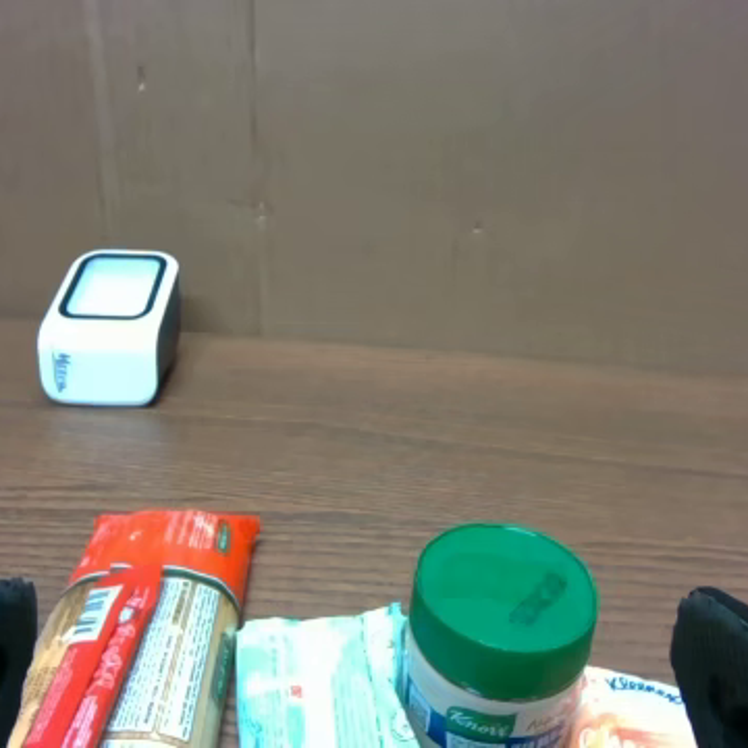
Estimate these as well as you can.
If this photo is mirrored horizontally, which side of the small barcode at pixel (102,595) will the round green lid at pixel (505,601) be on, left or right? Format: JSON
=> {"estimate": "left"}
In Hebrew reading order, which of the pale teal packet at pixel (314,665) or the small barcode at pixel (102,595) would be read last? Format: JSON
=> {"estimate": "the small barcode"}
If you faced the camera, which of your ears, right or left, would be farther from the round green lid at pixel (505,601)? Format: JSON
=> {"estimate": "right"}
